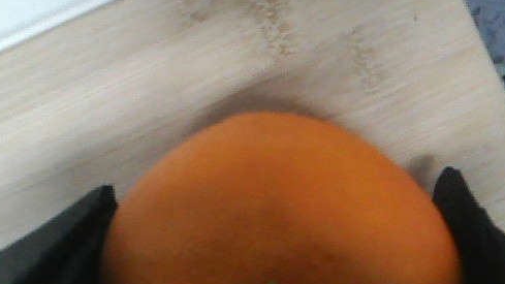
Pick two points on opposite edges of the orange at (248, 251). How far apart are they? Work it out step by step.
Actual size ~ 6.6 cm
Edge pixels: (103, 251), (455, 251)
Size in the image = 455 - 103 = 352 px
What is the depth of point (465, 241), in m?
0.10
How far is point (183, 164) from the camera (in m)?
0.10
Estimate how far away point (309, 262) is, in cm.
8.2
